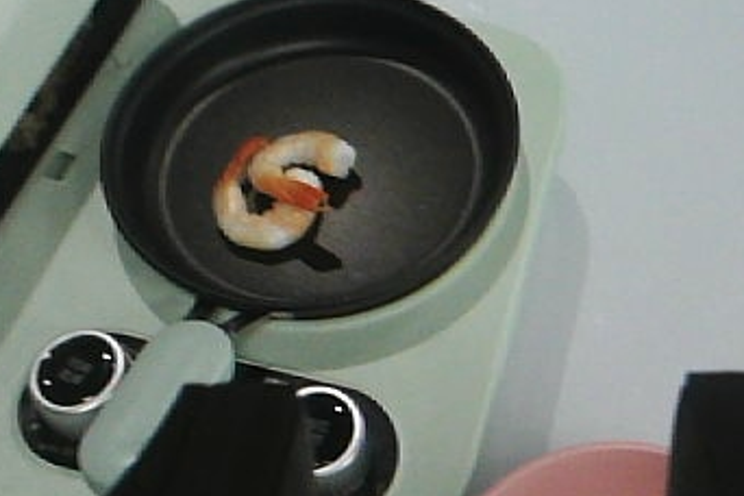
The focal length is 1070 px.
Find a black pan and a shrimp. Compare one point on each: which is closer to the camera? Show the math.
Black pan: pixel (373, 66), depth ≈ 47.6 cm
Shrimp: pixel (310, 149), depth ≈ 43.1 cm
Depths: 43.1 < 47.6
Answer: shrimp
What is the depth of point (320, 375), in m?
0.38
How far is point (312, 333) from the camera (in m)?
0.39
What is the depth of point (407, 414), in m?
0.37
